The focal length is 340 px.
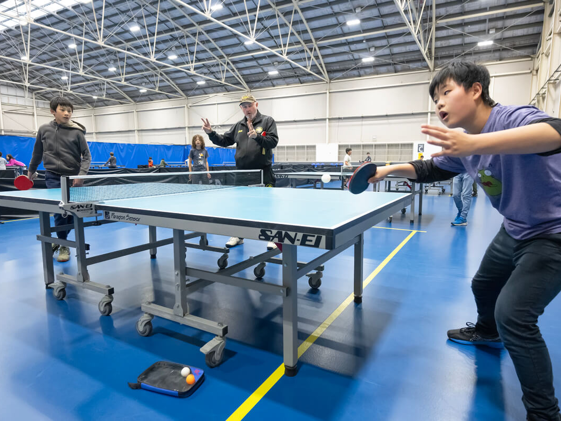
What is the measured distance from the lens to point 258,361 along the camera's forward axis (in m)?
2.05

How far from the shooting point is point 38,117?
1125 inches

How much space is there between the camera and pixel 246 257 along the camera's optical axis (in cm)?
427

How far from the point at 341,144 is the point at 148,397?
2011cm

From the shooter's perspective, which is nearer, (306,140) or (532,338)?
(532,338)

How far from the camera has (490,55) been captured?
54.1ft

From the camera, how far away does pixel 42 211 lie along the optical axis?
2.60 m

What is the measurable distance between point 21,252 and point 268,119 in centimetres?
371

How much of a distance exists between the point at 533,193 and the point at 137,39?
21.1m

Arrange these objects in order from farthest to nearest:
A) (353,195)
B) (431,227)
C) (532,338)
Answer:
(431,227)
(353,195)
(532,338)

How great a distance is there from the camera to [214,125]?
79.5 ft

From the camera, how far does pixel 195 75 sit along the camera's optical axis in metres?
21.3

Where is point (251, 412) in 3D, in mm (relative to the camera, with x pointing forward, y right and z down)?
(1611, -137, 965)

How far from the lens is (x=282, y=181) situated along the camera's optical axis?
13.5m

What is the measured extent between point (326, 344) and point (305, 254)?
7.28ft

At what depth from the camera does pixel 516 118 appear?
4.23ft

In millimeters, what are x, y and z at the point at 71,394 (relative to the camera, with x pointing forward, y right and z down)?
(1767, -1078, 950)

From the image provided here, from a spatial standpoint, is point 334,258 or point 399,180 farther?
point 399,180

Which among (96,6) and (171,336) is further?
(96,6)

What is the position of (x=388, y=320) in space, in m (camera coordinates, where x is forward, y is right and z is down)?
(2.57, 0.83, 0.84)

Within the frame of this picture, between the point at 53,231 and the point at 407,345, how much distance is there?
3.33 meters

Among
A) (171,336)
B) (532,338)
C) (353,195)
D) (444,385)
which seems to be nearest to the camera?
(532,338)

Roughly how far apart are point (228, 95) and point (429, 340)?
2387cm
